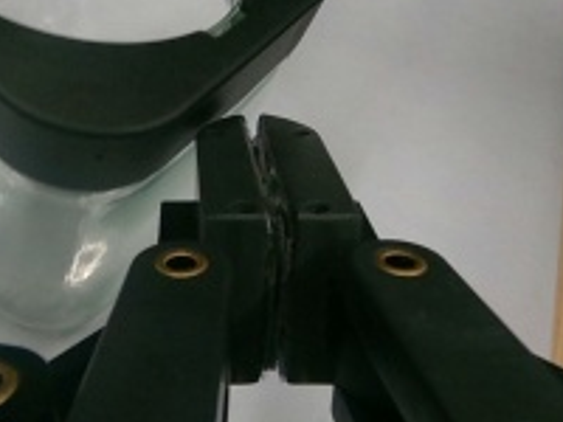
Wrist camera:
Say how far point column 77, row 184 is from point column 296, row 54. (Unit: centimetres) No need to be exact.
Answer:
My estimate is 16 cm.
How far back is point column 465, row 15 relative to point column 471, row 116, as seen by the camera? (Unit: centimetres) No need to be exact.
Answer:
by 4 cm
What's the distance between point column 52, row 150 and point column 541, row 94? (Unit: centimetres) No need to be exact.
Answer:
About 25 cm.
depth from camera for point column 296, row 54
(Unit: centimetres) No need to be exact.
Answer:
Around 23 cm.
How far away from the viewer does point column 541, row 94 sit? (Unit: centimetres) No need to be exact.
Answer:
28 cm, roughly.
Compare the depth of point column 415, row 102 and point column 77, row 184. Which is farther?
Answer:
That's point column 415, row 102.
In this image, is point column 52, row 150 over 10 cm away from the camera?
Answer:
No
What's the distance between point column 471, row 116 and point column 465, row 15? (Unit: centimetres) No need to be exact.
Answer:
I'd say 7 cm.
